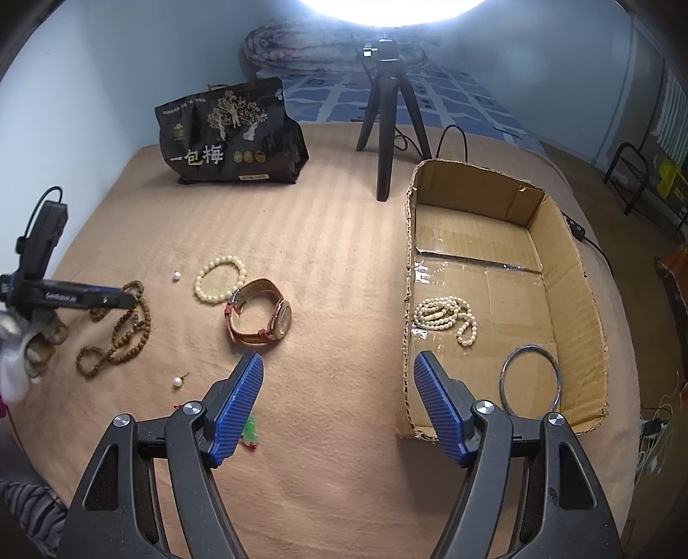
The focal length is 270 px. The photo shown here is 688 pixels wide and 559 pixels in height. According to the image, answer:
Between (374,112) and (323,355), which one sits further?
(374,112)

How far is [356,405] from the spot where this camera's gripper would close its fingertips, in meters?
0.08

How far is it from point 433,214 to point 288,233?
0.17 meters

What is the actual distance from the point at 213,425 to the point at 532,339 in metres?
0.26

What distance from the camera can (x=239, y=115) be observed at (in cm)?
27.6

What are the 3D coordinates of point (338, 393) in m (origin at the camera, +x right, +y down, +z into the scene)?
(0.000, 0.083, 0.193)

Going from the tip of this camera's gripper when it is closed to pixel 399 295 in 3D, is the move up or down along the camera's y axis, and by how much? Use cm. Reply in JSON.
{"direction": "up", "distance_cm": 2.8}

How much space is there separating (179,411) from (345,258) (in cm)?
21.5

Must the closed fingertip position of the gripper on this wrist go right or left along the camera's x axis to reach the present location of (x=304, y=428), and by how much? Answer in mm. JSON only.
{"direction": "left", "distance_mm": 27}

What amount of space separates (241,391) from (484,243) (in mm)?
273

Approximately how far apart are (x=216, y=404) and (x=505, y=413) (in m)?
0.09

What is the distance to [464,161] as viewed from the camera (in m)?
0.36

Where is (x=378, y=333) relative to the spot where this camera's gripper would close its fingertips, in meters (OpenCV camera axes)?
(0.032, 0.003, 0.090)

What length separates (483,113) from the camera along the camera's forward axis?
55.4cm

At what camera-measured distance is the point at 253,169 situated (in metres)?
0.33

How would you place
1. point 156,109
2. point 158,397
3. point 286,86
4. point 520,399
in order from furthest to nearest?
point 286,86
point 156,109
point 158,397
point 520,399

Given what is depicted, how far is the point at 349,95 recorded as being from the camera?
604 mm

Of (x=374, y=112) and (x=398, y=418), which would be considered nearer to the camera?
(x=398, y=418)

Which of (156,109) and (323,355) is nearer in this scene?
(323,355)

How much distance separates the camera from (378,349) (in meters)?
0.21

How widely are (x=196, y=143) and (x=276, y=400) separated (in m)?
0.37

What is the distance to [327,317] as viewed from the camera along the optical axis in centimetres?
22.9

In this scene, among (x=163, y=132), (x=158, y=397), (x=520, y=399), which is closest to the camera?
(x=520, y=399)

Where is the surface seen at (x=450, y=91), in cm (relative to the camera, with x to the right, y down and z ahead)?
(38.3, -66.4, 66.6)

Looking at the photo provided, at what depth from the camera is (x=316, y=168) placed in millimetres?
360

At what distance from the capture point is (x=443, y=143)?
398 millimetres

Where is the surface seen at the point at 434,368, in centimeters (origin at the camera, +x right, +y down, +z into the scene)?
(3.7, 3.2, 9.3)
